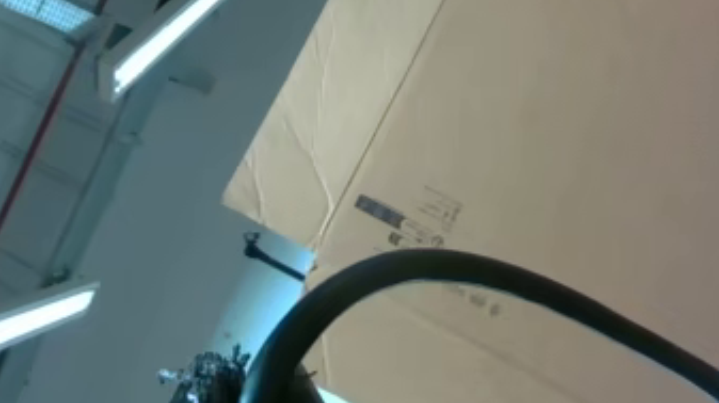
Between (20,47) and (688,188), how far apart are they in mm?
3331

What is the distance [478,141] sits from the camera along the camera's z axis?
994mm

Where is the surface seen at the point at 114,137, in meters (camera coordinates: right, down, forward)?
(-1.406, -0.362, 3.816)

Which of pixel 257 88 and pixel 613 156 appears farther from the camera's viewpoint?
pixel 257 88

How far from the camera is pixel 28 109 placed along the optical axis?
11.885ft

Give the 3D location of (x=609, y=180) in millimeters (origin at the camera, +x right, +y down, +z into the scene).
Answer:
(328, -31, 975)

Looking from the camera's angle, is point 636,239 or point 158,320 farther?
point 158,320

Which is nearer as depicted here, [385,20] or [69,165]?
[385,20]

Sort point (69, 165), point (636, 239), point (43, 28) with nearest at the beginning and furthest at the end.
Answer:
1. point (636, 239)
2. point (43, 28)
3. point (69, 165)

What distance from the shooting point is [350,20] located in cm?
102.0

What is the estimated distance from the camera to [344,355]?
1004 millimetres

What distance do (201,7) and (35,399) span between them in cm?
260.2

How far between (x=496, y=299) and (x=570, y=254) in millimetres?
115

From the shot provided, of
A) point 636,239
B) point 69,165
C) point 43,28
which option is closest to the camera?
point 636,239

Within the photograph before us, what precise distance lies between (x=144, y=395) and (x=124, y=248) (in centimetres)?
86.5

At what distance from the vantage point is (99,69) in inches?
126.49

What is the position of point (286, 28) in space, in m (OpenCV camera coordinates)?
(-0.404, -0.957, 3.760)

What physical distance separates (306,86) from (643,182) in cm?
47.4

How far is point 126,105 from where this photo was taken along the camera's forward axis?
3842 millimetres

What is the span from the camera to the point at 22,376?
4086mm

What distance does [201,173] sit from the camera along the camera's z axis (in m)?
3.895

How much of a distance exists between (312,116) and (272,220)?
0.539 feet

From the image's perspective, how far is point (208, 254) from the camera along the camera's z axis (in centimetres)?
392.2
